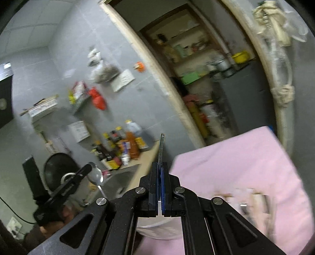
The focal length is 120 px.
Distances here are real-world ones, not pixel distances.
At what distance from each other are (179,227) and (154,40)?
2211 millimetres

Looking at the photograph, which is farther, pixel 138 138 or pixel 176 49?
pixel 176 49

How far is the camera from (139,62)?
0.688 m

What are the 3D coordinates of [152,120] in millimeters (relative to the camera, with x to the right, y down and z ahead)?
(-37, -49, 855)

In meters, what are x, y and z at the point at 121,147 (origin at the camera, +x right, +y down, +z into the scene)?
(-0.280, 0.160, 0.952)

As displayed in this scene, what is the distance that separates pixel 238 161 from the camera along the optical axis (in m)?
0.349

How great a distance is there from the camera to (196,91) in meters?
1.905

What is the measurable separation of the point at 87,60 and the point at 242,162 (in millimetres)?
1130

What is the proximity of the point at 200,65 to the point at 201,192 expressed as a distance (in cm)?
191.1

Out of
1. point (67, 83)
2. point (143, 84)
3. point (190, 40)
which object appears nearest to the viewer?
point (143, 84)

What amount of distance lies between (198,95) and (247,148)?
63.76 inches

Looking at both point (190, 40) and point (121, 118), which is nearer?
point (121, 118)

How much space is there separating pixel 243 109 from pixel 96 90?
1266mm

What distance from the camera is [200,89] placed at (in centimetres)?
187.3

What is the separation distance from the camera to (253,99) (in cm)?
89.0

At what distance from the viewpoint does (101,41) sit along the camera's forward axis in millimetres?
665

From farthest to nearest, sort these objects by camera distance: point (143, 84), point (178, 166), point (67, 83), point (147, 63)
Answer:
point (67, 83)
point (143, 84)
point (147, 63)
point (178, 166)

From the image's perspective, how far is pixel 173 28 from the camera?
1.545m

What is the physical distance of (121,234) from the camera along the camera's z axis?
4.0 centimetres

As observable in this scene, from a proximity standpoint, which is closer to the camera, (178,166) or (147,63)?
(178,166)

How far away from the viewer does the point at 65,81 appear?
893 mm

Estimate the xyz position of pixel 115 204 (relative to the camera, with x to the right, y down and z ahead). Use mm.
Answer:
(-27, 49, 66)

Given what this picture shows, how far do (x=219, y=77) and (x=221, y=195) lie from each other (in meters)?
1.162
